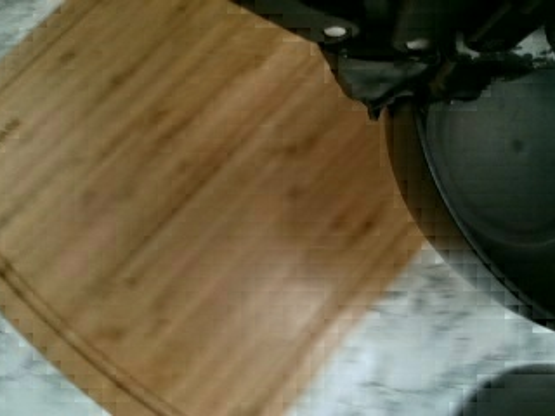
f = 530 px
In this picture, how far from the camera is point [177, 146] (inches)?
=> 14.5 inches
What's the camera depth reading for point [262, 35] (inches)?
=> 15.1 inches
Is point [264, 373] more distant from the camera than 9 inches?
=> Yes
